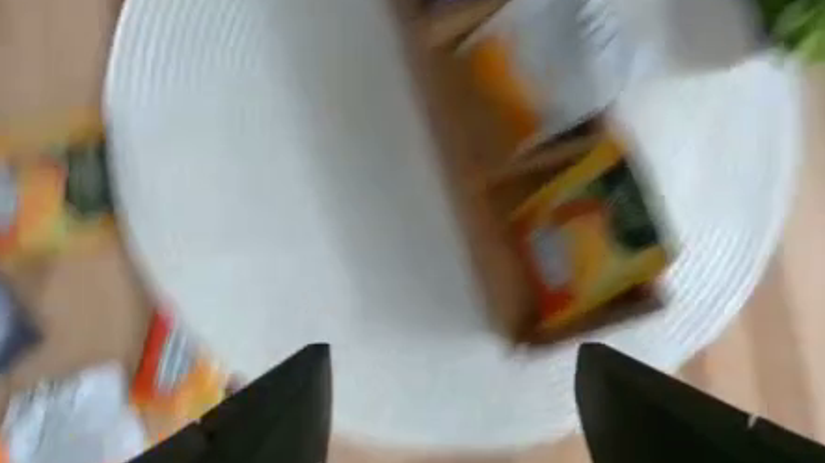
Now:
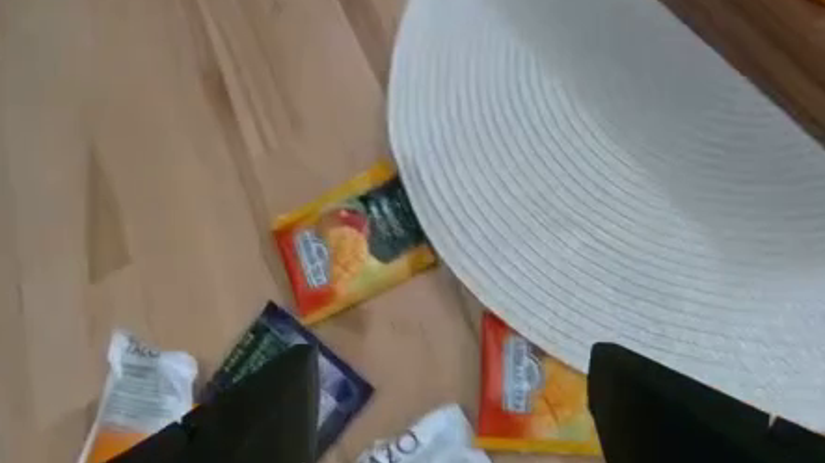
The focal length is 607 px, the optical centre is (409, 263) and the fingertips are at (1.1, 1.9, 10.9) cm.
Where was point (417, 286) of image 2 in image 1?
[102, 253]
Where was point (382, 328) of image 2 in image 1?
[61, 282]
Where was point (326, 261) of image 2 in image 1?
[14, 199]
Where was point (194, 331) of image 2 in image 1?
out of view
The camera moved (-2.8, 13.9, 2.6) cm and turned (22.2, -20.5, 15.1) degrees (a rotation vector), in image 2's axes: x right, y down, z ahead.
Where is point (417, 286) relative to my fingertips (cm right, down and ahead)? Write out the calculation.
In image 1: (102, 253)
Lens distortion: small
Corrected for the turn = (102, 253) rotated by (-22.2, 20.5, -15.1) degrees = (365, 540)
Disparity in y = 540 - 286 = 254 px
Pixels from centre = 540 - 263 = 277 px
Depth = (focal length × move down - pixels from centre × move ahead) / disparity = (607 × 13.9 - 277 × 2.6) / 254 = (8437.3 - 720.2) / 254 = 7717.1 / 254 = 30.4 cm
Right of the camera = (x - centre x) × depth / focal length = (417 - 409) × 30.4 / 607 = 0.4 cm
Down from the camera = (y - centre y) × depth / focal length = (286 - 263) × 30.4 / 607 = 1.2 cm
Offset = (right, down, depth) - fingertips = (0.4, 1.2, 30.4) - (1.1, 1.9, 10.9) = (-0.7, -0.7, 19.5) cm
Between the fingers? no
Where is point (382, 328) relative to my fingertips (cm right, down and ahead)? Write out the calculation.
In image 1: (61, 282)
Lens distortion: small
Corrected for the turn = (61, 282) rotated by (-22.2, 20.5, -15.1) degrees = (334, 579)
Disparity in y = 579 - 328 = 251 px
Pixels from centre = 579 - 263 = 316 px
Depth = (focal length × move down - pixels from centre × move ahead) / disparity = (607 × 13.9 - 316 × 2.6) / 251 = (8437.3 - 821.6) / 251 = 7615.7 / 251 = 30.3 cm
Right of the camera = (x - centre x) × depth / focal length = (382 - 409) × 30.3 / 607 = -1.3 cm
Down from the camera = (y - centre y) × depth / focal length = (328 - 263) × 30.3 / 607 = 3.2 cm
Offset = (right, down, depth) - fingertips = (-1.3, 3.2, 30.3) - (1.1, 1.9, 10.9) = (-2.4, 1.3, 19.4) cm
Between the fingers? no
